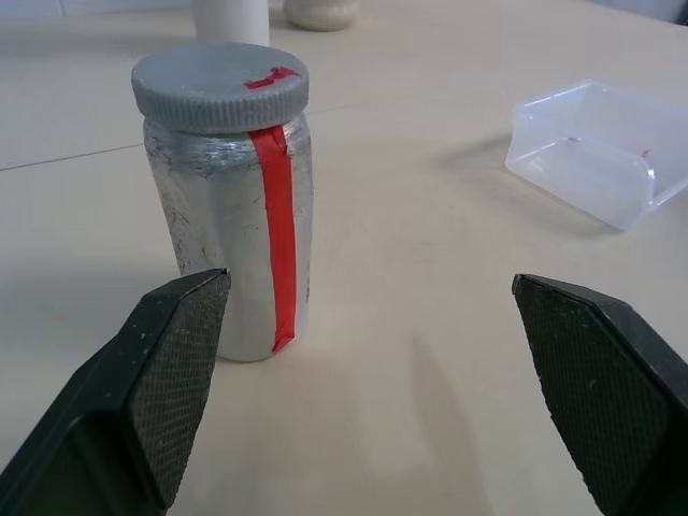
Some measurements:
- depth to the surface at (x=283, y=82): 10.6 cm
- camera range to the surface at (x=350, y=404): 14.6 cm
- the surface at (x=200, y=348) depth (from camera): 8.3 cm
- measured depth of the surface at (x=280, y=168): 11.1 cm
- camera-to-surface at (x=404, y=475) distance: 13.0 cm
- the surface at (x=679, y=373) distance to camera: 6.1 cm
